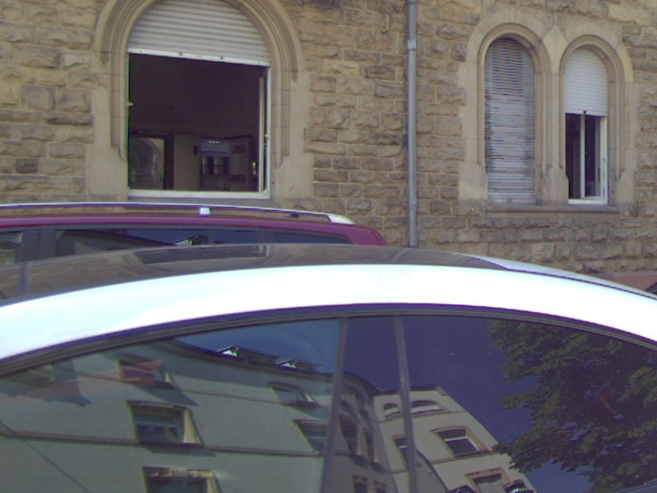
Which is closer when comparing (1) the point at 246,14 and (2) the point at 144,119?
(1) the point at 246,14

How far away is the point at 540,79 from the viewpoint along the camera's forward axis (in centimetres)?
934

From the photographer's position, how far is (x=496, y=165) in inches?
368

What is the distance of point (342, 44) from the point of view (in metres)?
8.56

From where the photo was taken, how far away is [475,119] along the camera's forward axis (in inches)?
357

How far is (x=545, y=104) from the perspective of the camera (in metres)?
9.35

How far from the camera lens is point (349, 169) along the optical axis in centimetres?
856

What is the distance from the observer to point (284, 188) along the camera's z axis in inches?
329

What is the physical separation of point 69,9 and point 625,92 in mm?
6670

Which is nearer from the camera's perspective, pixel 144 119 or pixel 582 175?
pixel 582 175

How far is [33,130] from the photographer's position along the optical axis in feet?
25.0

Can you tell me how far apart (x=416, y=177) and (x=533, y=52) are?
90.6 inches

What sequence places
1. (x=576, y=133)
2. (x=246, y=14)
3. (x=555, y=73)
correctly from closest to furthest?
1. (x=246, y=14)
2. (x=555, y=73)
3. (x=576, y=133)

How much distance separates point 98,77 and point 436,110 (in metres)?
3.55

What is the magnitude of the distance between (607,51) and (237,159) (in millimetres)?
6101

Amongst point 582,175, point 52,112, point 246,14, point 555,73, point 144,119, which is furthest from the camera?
point 144,119

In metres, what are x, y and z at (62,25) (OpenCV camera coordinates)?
(-2.40, -1.98, 7.68)

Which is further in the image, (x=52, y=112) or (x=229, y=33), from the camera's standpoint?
(x=229, y=33)

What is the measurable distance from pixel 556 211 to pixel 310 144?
3303mm

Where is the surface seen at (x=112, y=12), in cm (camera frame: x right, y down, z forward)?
(-201, -216, 783)

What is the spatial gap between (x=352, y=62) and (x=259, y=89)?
3.70 feet

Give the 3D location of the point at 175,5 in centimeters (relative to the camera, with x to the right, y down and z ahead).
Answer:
(-151, -236, 819)

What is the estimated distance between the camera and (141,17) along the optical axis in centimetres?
807
